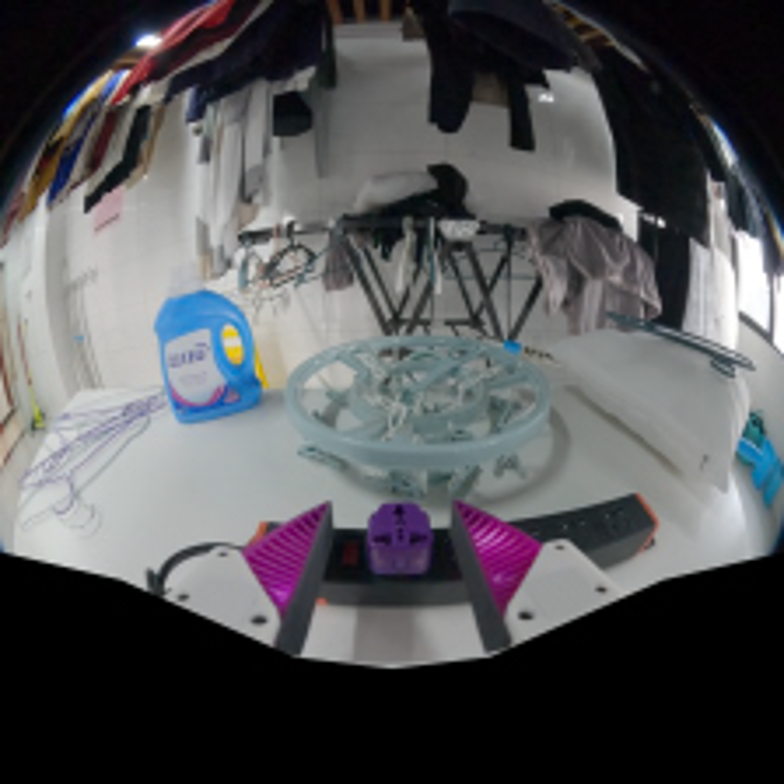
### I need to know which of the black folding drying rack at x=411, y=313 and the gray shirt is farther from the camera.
The black folding drying rack sits farther back.

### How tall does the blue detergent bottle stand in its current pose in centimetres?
Its top is 18.2 centimeters up.

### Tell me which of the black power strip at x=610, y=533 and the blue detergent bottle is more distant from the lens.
The blue detergent bottle is further.

